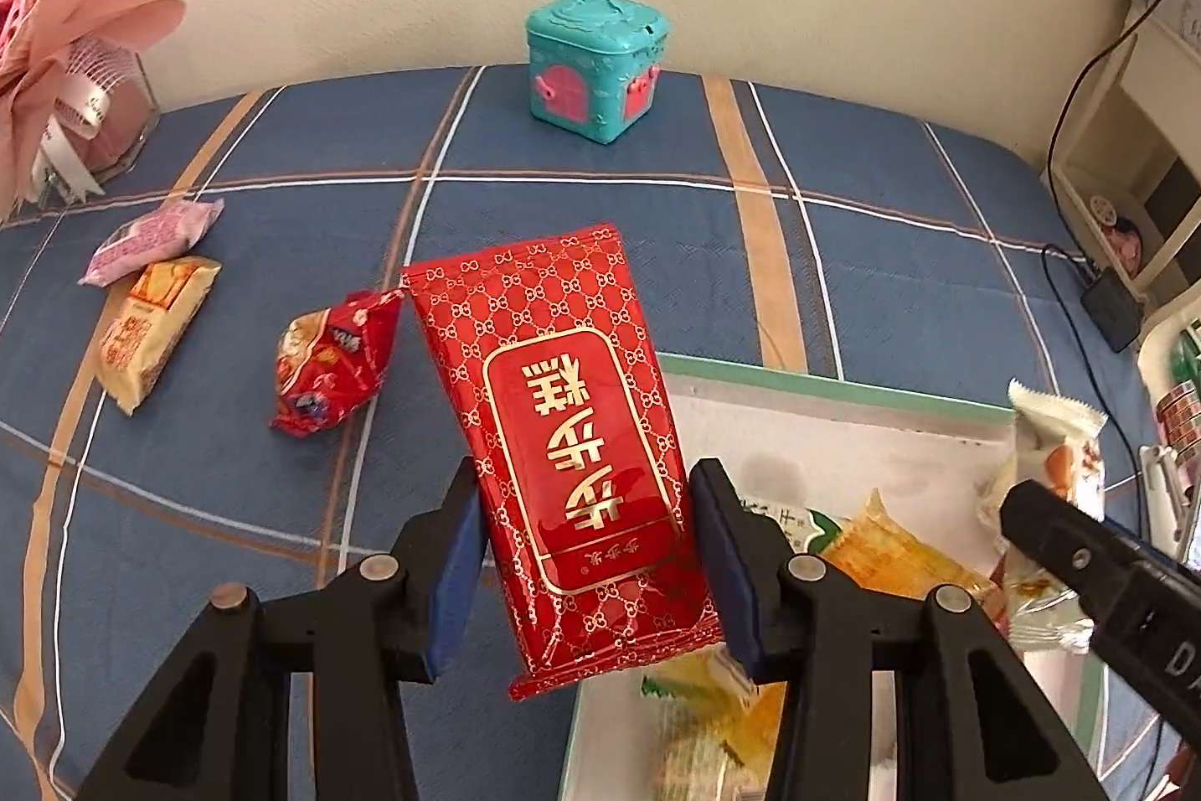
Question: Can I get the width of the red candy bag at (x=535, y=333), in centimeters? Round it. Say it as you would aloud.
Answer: four centimetres

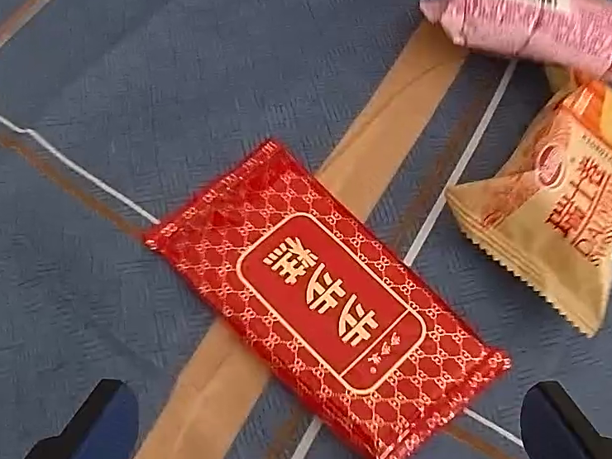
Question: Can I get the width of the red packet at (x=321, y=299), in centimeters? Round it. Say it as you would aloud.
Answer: five centimetres

